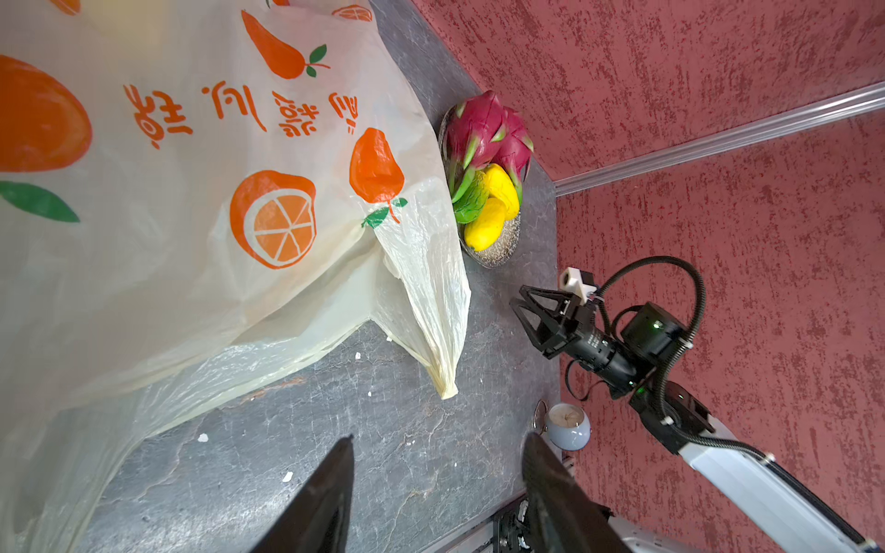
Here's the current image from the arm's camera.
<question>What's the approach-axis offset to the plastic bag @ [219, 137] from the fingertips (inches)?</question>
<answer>4 in</answer>
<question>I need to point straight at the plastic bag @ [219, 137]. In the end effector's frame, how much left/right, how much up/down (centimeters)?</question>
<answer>11 cm left, 8 cm up</answer>
